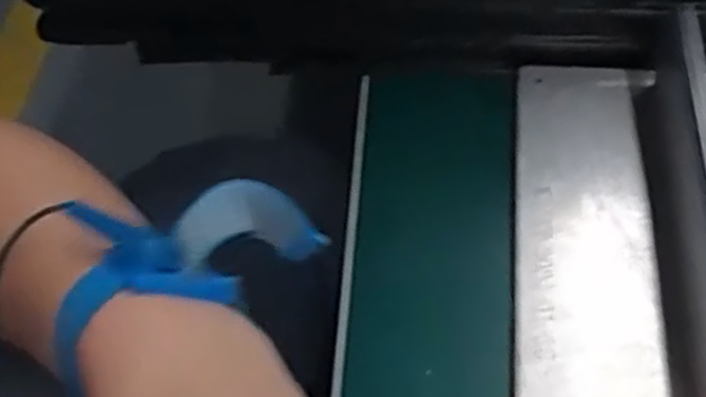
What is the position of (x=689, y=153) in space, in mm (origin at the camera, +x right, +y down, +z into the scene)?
(137, -18, 321)

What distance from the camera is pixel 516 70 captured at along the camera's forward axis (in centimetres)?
40.6

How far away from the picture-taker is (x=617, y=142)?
1.237ft

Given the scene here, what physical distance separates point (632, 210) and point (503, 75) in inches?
3.94

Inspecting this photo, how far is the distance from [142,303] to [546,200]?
194 mm

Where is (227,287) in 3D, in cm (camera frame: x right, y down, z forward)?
(-3.5, 2.5, 24.7)

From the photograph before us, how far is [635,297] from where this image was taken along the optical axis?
0.33m

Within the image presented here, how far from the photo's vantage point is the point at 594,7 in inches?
14.85

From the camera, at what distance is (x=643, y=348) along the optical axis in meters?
0.31

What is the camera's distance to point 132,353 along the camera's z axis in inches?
8.46

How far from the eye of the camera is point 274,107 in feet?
1.46

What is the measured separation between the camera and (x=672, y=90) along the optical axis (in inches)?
14.59

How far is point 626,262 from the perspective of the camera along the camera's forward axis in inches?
13.24

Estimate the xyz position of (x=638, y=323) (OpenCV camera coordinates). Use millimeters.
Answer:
(113, 50, 317)
